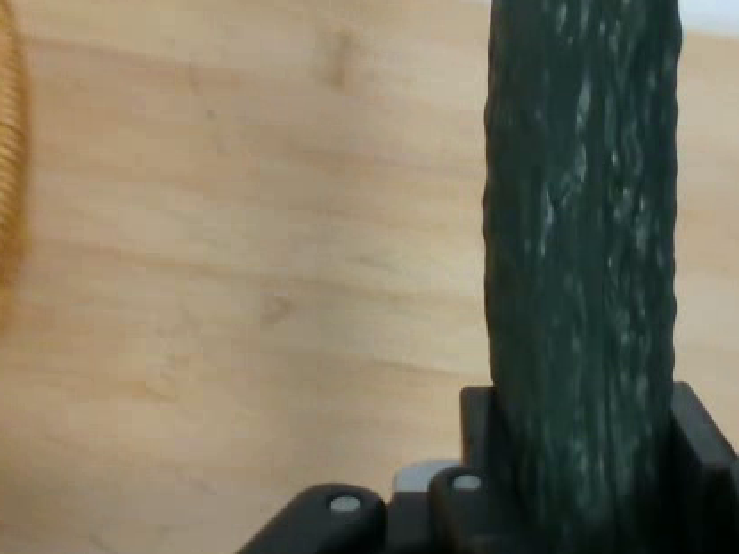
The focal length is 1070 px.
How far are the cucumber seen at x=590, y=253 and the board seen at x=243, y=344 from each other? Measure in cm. 19.9 cm
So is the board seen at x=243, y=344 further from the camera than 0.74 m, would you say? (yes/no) no
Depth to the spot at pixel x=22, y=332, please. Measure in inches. 14.0 in
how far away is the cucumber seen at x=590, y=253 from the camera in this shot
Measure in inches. 6.7 in
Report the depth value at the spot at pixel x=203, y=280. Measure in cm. 36.0 cm
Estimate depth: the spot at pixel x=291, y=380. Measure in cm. 34.7 cm
